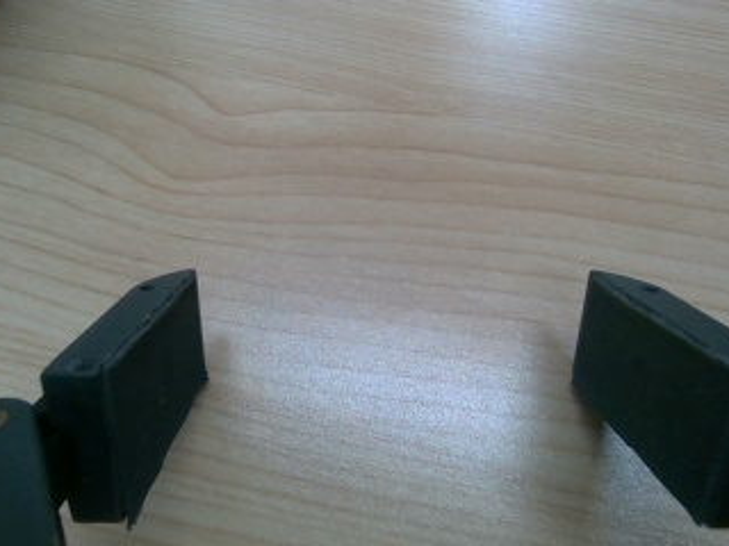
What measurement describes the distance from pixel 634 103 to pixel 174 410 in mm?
146

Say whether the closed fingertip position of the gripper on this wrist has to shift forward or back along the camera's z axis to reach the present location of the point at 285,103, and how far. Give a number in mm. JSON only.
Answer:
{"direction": "forward", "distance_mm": 29}

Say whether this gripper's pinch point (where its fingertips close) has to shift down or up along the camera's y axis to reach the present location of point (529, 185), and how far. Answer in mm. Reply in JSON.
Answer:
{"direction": "up", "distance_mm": 29}

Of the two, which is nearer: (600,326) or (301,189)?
(600,326)

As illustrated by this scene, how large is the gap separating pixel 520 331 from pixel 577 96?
7.9cm

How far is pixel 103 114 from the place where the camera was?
13.8 centimetres

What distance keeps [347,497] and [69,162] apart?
11.1 centimetres

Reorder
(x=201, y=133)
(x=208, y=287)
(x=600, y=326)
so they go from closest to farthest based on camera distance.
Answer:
(x=600, y=326) < (x=208, y=287) < (x=201, y=133)

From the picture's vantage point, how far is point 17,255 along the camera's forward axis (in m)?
0.116

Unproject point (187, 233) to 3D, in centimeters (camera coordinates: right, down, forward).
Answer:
(-4.3, -1.0, 12.0)

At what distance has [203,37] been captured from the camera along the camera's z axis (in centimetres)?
15.5

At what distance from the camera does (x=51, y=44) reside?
0.152 metres

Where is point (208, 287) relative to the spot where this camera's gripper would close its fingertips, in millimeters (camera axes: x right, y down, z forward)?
(-40, -3, 0)

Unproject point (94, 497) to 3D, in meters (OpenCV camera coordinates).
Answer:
(-0.036, 0.030, 0.065)

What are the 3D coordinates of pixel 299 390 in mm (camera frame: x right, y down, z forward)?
(-13, 24, 102)

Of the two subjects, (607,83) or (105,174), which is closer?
(105,174)

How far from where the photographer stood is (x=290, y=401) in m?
0.100

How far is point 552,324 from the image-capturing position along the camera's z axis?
111 millimetres

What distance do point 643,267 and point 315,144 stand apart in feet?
0.286

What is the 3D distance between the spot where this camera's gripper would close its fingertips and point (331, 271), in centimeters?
1.4

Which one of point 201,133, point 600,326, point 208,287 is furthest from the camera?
point 201,133

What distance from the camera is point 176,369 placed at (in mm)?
80

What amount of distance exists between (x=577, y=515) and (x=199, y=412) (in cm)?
7.5

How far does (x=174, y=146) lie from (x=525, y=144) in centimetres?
9.6

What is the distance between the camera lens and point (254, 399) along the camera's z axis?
0.329 feet

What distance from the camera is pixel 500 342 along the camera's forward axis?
0.108m

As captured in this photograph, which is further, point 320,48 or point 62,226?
point 320,48
